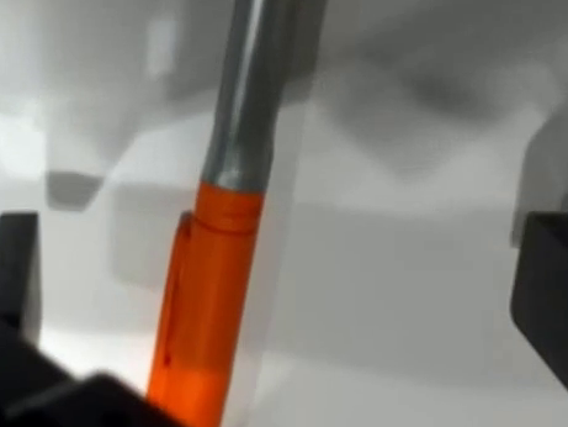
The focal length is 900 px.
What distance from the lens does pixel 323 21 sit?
159 millimetres

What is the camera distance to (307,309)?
18.0 cm

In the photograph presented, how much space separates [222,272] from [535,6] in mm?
71

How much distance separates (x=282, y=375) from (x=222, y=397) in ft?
0.05

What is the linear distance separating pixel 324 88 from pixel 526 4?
0.04m

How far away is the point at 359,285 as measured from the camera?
0.18 metres

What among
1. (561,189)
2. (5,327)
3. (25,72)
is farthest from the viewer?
(561,189)

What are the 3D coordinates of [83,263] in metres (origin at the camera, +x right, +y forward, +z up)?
(-0.038, 0.171, -0.010)

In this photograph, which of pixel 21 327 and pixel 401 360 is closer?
pixel 21 327

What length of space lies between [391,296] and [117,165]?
0.190ft

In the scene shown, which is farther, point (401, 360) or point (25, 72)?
point (401, 360)

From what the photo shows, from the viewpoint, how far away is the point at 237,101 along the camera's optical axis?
157 millimetres

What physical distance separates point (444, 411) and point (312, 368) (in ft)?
0.09

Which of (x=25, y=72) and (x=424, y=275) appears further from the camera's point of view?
(x=424, y=275)

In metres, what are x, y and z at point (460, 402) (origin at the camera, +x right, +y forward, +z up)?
(0.033, 0.191, -0.037)

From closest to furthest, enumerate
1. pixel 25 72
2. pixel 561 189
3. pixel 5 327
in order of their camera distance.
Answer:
pixel 5 327 → pixel 25 72 → pixel 561 189

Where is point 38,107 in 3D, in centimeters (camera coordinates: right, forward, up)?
(-4.4, 15.9, 1.9)

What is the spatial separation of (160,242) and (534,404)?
8.0 cm

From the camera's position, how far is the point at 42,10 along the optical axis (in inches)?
6.01

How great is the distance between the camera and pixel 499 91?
0.17 meters

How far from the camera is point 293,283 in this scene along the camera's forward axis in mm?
178

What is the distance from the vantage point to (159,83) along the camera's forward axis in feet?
0.53

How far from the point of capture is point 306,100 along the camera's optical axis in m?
0.16
